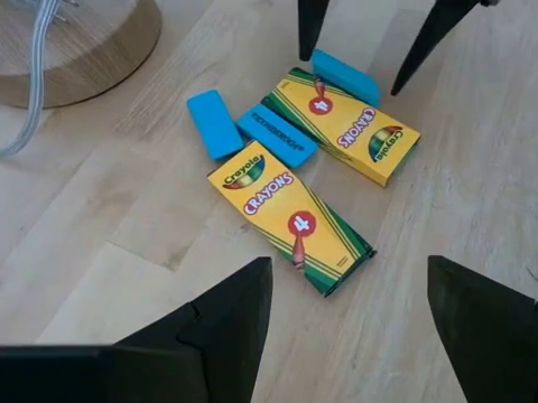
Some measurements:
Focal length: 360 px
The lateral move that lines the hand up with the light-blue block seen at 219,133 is 6.9 cm to the left.
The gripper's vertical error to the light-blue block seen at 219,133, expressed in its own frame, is 2.1 cm up.
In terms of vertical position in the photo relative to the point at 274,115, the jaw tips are further down.
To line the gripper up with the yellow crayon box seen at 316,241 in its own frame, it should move 0.9 cm to the left and 2.6 cm down.
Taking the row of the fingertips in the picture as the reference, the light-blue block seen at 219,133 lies above it.
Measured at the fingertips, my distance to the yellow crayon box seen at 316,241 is 7.8 cm.
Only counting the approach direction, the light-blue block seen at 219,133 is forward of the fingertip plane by 12.8 cm.
